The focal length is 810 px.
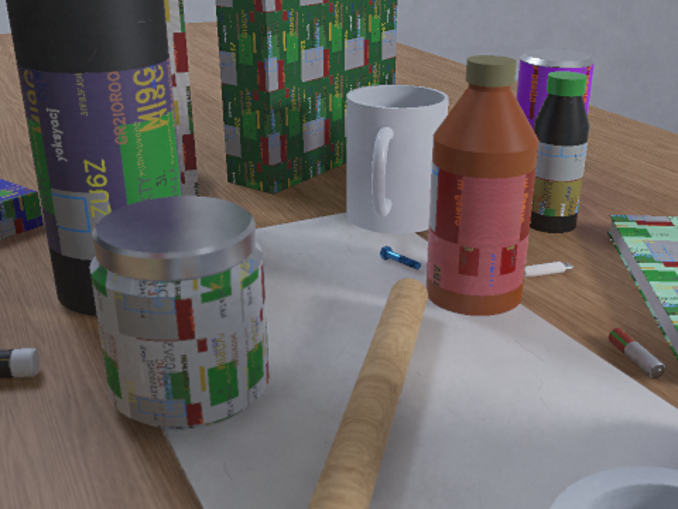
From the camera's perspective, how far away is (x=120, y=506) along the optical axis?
1.211 feet

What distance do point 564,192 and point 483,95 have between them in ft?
0.624

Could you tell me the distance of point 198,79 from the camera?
46.03 inches

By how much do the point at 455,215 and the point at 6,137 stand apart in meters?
0.598

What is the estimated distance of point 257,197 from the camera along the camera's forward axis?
73.4 centimetres

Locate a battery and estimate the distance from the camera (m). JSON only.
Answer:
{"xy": [636, 352], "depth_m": 0.469}

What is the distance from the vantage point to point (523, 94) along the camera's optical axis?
0.720 meters

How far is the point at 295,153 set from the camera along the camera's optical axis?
75.2cm

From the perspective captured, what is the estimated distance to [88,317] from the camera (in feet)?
1.744

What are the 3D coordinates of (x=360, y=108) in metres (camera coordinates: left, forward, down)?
(-0.017, 0.621, -0.112)

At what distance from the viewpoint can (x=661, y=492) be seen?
0.995ft

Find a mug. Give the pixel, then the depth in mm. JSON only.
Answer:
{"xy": [403, 156], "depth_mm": 623}

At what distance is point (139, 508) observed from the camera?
14.49 inches

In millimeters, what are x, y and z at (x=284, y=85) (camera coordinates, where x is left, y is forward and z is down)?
(47, 715, -148)

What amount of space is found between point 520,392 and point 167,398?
191 mm
